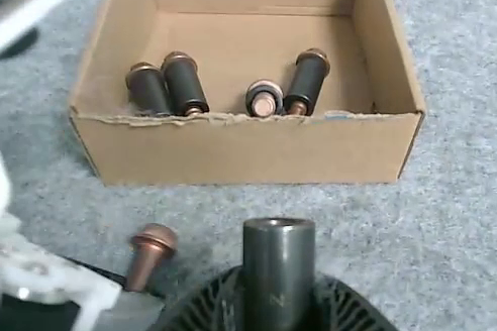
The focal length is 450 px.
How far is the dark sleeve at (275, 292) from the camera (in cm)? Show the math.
Real span ≈ 1.9 cm
Edges: (243, 293), (314, 292)
Span in the image = sqrt((314 - 243)^2 + (293 - 292)^2) = 71 px
Depth = focal length * real span / span in the image = 450 * 1.9 / 71 = 12.0 cm
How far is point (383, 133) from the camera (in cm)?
21.2
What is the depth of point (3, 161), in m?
0.232
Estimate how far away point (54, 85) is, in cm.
27.0
